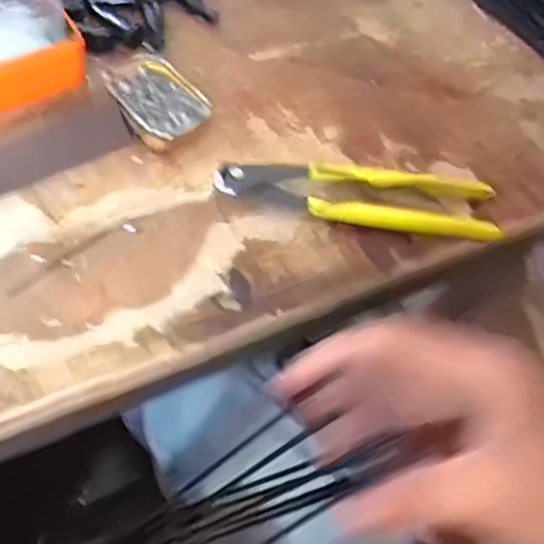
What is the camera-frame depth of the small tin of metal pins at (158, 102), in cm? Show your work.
Edge pixels: (130, 58), (185, 138)
Physical span across the line of sight ≈ 8.1 cm
Span in pixels = √((185 - 130)² + (138 - 58)²) = 97 px
Focal length ≈ 670 px
Depth = focal length · physical span / span in pixels = 670 · 8.1 / 97 = 55.9 cm
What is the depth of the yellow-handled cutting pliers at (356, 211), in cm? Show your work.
Edge pixels: (217, 191), (494, 223)
Physical span across the line of sight ≈ 20.7 cm
Span in pixels = √((494 - 217)² + (223 - 191)²) = 279 px
Depth = focal length · physical span / span in pixels = 670 · 20.7 / 279 = 49.7 cm
